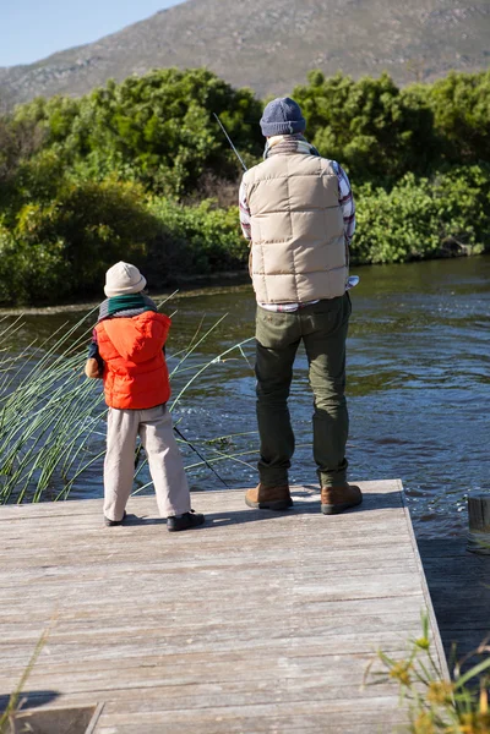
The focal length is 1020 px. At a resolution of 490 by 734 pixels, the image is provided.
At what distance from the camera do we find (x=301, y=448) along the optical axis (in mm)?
9438

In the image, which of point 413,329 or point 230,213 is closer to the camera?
point 413,329

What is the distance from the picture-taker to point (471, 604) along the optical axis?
13.9 ft

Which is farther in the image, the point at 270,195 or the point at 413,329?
the point at 413,329

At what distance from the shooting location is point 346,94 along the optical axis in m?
34.3

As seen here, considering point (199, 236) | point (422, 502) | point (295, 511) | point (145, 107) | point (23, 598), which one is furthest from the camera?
point (145, 107)

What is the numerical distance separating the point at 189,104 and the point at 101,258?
38.1ft

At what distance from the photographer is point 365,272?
25703 millimetres

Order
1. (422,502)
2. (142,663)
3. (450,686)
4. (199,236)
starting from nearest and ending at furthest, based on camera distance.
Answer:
(450,686) → (142,663) → (422,502) → (199,236)

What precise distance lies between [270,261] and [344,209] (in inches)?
16.5

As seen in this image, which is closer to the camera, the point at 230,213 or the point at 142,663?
the point at 142,663

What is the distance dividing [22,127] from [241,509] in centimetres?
2349

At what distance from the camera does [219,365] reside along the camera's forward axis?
13.9 m

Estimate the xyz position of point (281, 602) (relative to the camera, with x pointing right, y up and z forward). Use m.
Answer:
(0.13, -0.85, 3.68)

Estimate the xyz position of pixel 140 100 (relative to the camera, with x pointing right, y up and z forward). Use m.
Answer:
(-3.40, 8.65, 33.06)

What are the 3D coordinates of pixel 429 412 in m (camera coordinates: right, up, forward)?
(1.90, -0.47, 10.50)

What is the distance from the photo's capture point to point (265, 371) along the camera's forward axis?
15.6 ft

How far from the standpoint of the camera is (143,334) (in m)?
4.54

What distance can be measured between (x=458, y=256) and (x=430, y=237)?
101 centimetres

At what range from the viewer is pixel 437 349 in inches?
566

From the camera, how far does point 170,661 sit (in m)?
3.28

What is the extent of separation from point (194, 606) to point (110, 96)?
106 ft

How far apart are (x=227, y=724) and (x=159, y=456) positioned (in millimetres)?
1914
